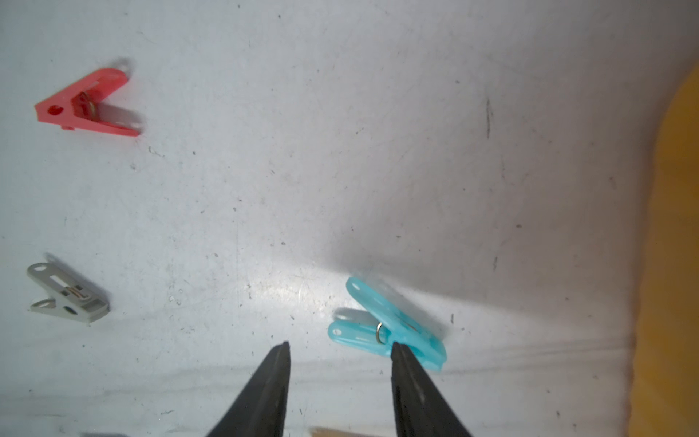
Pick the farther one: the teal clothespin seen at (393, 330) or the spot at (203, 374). the spot at (203, 374)
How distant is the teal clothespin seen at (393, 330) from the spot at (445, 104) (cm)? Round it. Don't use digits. ten centimetres
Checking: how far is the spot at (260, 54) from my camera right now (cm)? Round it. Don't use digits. eleven centimetres
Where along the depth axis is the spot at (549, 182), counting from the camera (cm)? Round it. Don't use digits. ten centimetres
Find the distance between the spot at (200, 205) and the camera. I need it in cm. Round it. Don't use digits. thirteen centimetres
